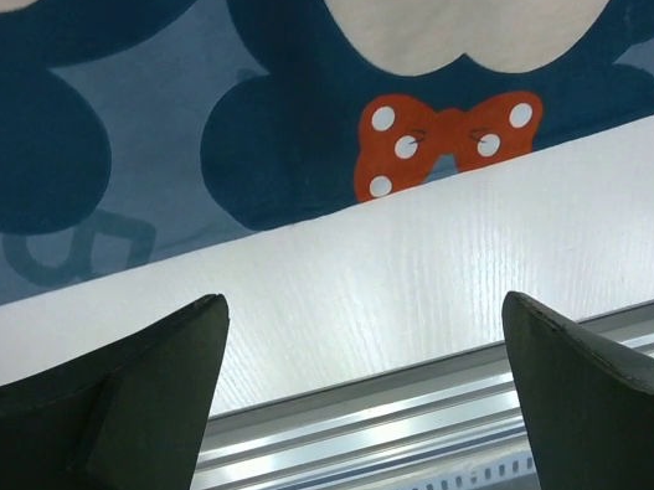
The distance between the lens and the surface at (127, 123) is 17.8 cm.
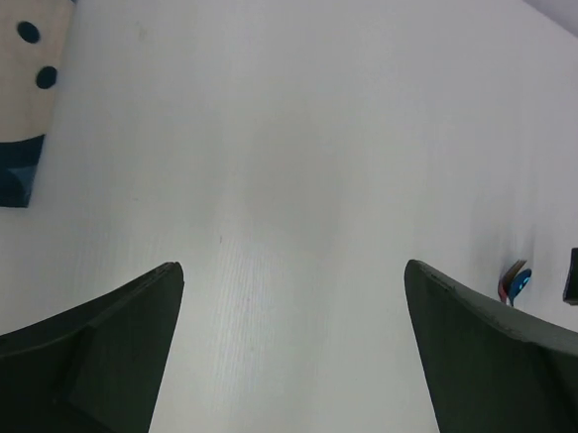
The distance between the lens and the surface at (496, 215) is 56.8 cm.
